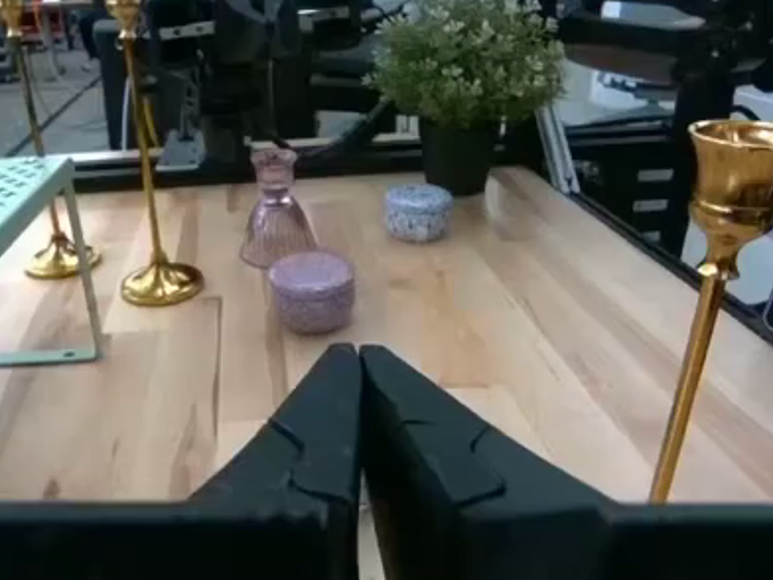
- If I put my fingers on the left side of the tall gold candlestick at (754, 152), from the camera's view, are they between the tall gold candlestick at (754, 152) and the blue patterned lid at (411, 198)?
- yes
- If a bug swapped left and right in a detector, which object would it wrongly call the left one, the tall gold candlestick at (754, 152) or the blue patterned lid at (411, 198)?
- the tall gold candlestick
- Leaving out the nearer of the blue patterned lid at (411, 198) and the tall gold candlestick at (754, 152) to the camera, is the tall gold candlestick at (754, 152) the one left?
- no
